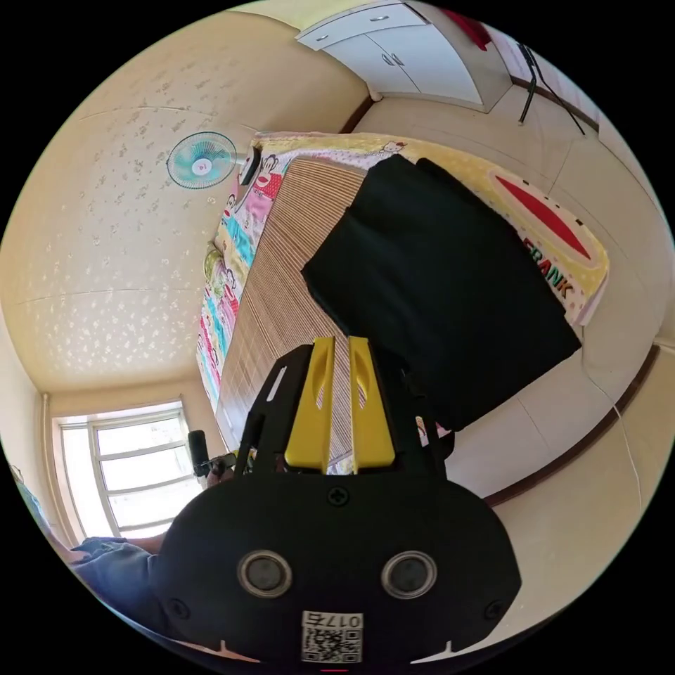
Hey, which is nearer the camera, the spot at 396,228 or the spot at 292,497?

The spot at 292,497

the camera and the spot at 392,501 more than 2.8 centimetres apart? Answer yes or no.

Yes

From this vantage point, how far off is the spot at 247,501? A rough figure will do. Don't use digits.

Four centimetres

